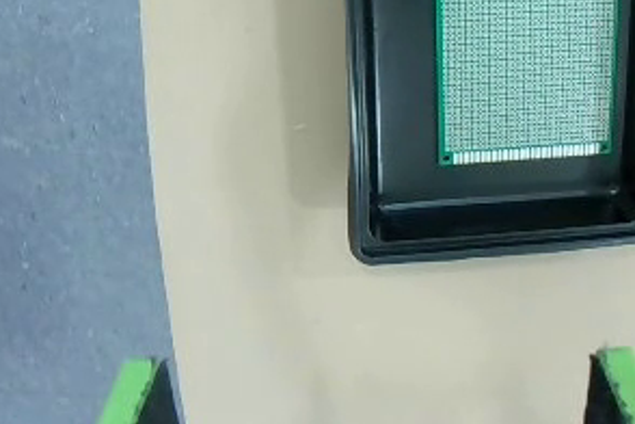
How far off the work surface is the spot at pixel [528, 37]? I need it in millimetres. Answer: 0
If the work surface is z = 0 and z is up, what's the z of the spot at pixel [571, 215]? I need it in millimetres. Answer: 19
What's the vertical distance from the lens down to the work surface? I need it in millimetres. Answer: 318
